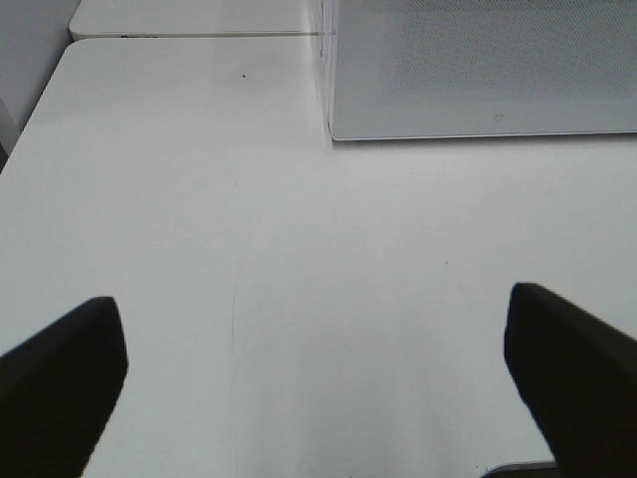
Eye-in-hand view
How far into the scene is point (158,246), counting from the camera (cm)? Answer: 44.8 cm from the camera.
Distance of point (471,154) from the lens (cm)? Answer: 52.9 cm.
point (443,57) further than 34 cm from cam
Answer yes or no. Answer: yes
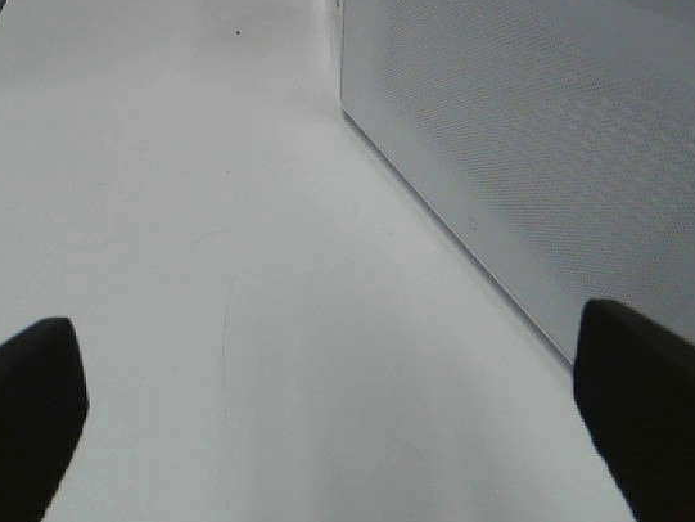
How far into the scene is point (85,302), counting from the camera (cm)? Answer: 41.9 cm from the camera.
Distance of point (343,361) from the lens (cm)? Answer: 39.7 cm.
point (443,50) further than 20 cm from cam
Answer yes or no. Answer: yes
